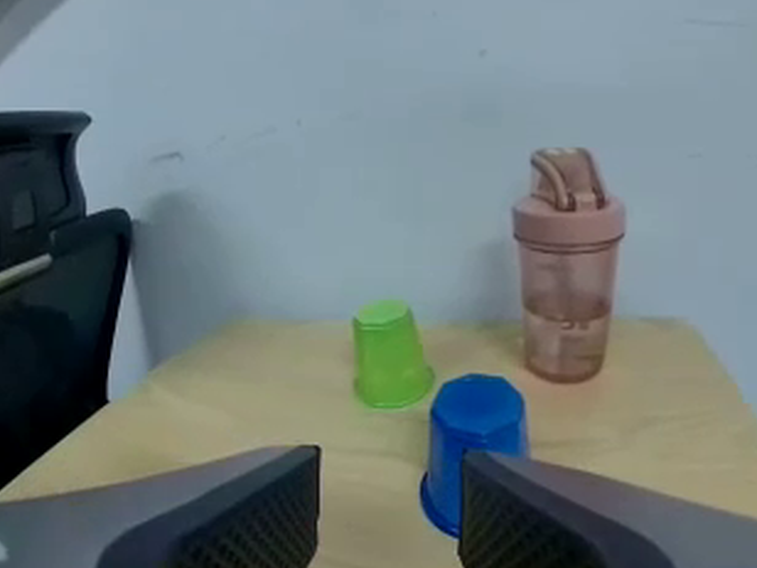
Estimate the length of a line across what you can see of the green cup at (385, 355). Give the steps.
True size ≈ 5.4 cm
Edges: (355, 357), (422, 353)
Size in pixels = √((422 - 355)² + (357 - 353)²) = 67 px
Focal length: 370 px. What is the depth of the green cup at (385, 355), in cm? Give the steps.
Depth = focal length × true size / size in pixels = 370 × 5.4 / 67 = 29.8 cm
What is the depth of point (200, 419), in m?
0.318
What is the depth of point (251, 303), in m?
0.533
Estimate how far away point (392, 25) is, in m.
0.354
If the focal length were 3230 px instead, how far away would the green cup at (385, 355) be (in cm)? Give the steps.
Depth = focal length × true size / size in pixels = 3230 × 5.4 / 67 = 260.3 cm
